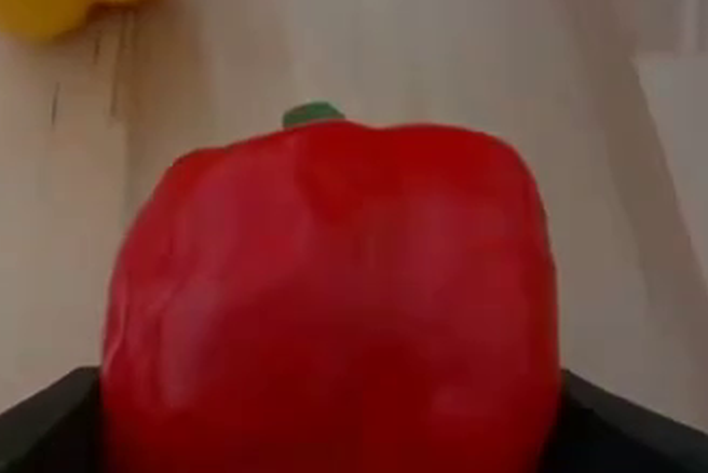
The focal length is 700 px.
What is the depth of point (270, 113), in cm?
18.8
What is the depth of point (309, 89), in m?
0.191
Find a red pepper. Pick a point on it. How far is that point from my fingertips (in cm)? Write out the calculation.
Where the fingertips would meet: pixel (328, 407), depth ≈ 11.0 cm
Red pepper: pixel (333, 372), depth ≈ 8.2 cm
Forward = object depth − fingertip depth = 8.2 − 11.0 = -2.8 cm
Right of the fingertips ≈ -0.2 cm
Down from the fingertips ≈ -0.9 cm
Distance = √(forward² + right² + down²) = √((-2.8)² + (-0.2)² + (-0.9)²) = 2.9 cm
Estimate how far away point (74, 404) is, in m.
0.090
